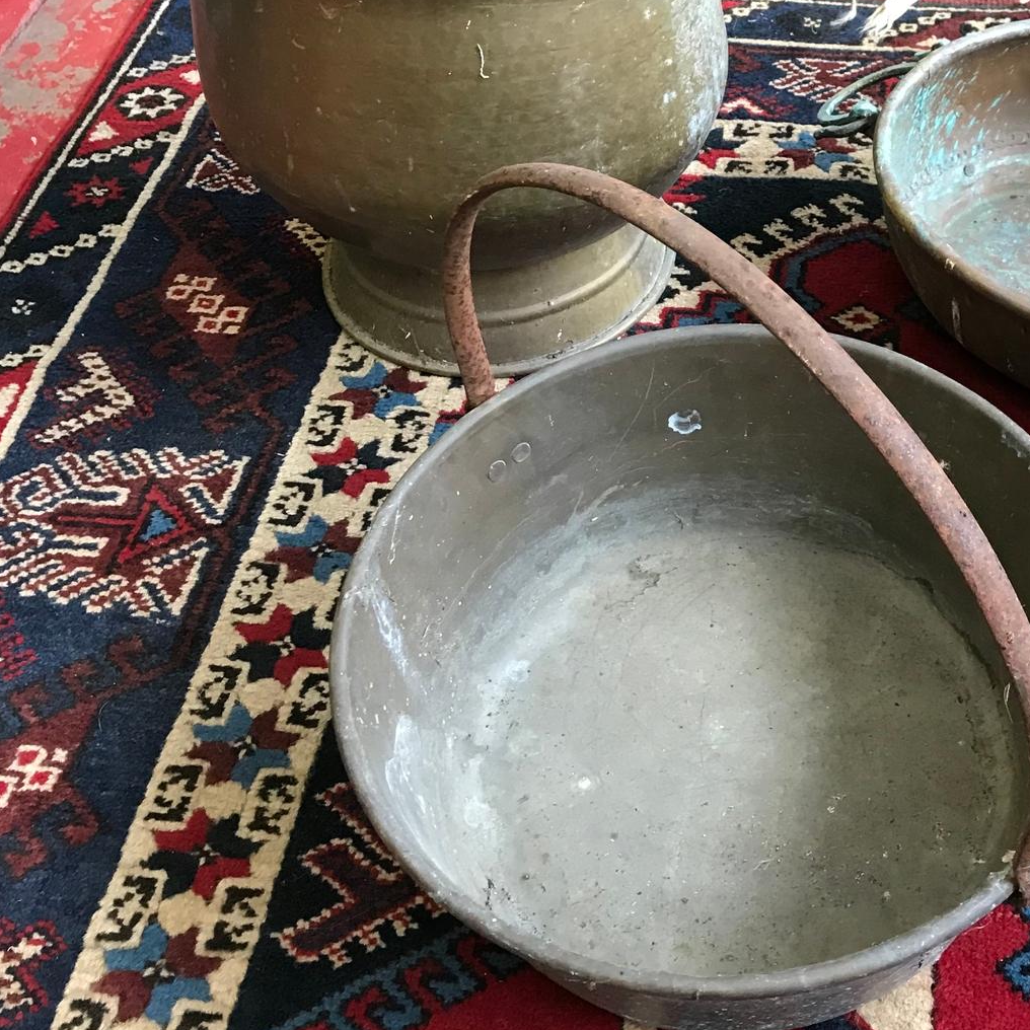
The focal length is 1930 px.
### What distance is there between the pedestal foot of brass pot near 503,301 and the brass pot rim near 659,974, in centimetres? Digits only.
48.3

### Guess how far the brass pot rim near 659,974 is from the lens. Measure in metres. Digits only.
0.712

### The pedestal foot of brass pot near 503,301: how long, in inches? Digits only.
7.5

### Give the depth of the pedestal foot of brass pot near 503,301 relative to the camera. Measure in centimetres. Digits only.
111.1

